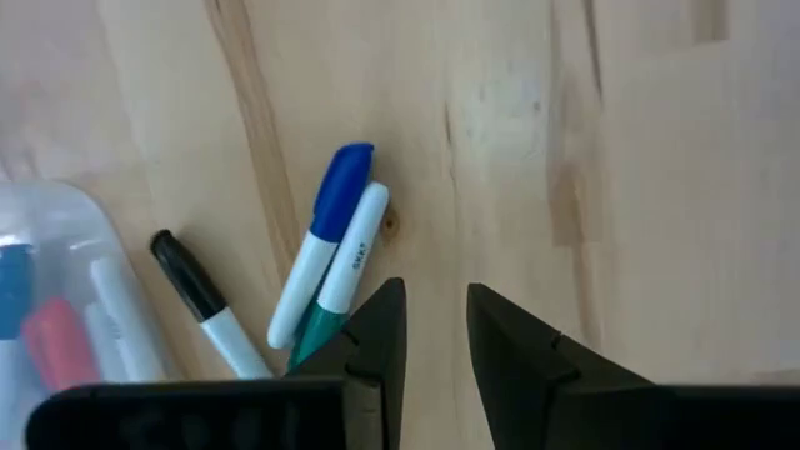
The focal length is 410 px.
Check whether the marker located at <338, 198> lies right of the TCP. No
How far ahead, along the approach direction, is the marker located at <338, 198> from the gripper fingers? About 0.039 meters
